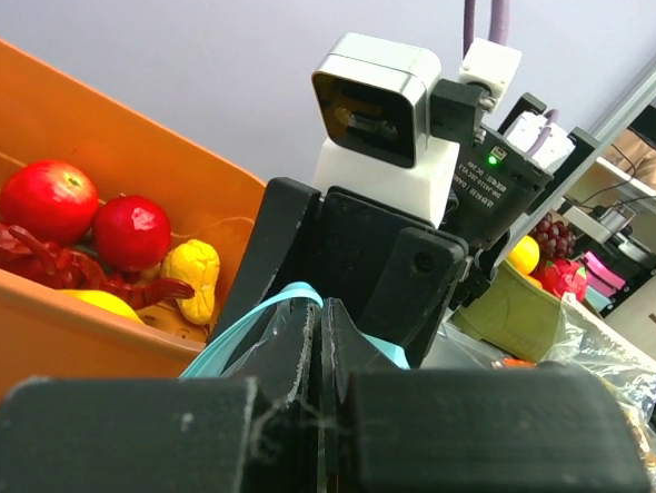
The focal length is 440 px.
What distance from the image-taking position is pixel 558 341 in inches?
30.47

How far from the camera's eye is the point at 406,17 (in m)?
0.605

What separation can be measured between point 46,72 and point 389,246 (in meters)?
0.409

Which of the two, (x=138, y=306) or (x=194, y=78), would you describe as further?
(x=194, y=78)

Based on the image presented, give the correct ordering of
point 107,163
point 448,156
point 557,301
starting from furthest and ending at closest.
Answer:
point 557,301, point 107,163, point 448,156

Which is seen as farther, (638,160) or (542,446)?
(638,160)

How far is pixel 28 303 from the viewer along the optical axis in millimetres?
216

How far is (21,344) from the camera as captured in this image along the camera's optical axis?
0.241 m

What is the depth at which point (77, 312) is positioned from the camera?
0.223 meters

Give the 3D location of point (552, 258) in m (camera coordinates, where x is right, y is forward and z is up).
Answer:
(0.435, 0.838, -0.024)

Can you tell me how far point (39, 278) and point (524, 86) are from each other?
0.660 m

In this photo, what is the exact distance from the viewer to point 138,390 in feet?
0.113

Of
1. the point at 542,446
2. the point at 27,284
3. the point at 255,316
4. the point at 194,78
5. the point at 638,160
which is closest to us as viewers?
the point at 542,446

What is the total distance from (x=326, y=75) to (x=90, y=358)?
0.206 meters

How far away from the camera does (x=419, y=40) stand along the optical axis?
619mm

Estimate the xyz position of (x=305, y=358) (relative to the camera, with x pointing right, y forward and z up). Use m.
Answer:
(-0.005, 0.095, -0.024)

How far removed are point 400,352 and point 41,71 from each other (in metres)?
0.435

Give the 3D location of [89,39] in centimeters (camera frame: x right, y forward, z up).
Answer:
(-33.1, 60.8, 28.7)

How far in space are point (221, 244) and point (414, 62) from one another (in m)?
0.369

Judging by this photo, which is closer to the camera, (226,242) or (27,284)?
(27,284)

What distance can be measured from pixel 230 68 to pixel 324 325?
594mm

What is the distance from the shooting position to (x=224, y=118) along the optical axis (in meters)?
0.662

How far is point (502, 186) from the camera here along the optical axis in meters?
0.222
